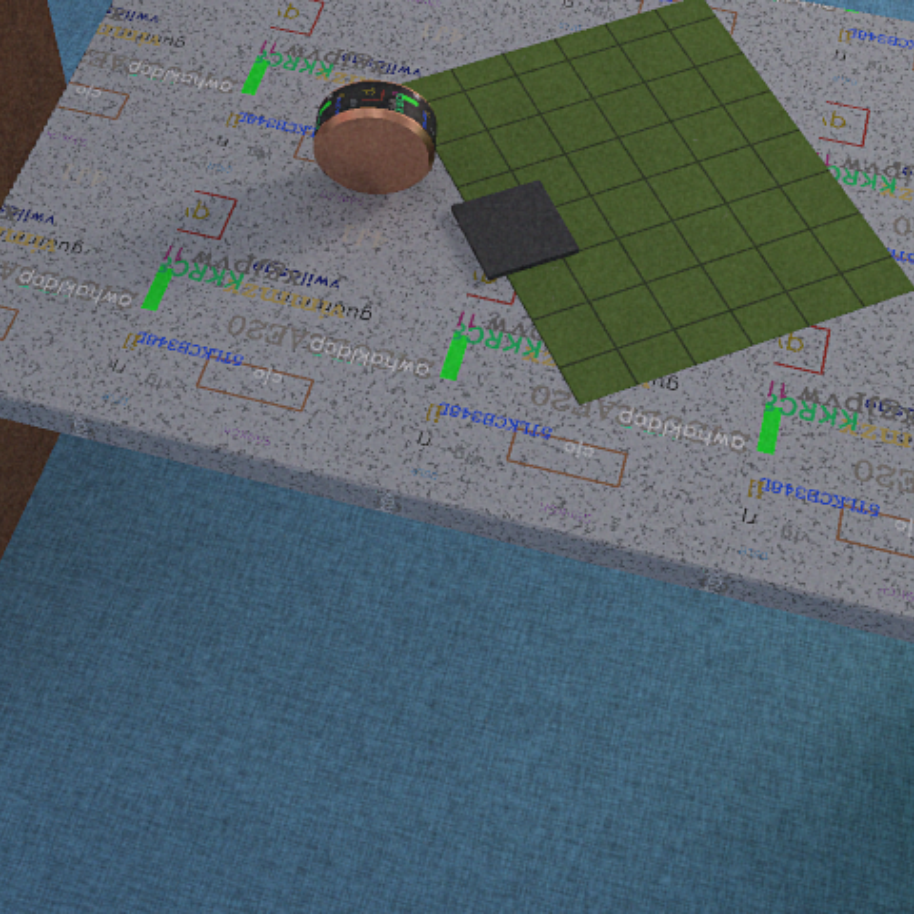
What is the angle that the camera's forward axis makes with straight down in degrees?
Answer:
around 33°
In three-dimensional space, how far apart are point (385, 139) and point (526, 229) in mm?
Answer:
around 117 millimetres
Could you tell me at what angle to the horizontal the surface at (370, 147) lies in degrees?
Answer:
around 90°
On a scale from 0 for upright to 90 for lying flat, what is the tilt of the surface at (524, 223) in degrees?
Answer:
around 90°
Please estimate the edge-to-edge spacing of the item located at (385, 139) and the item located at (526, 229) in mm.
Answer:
around 27 millimetres
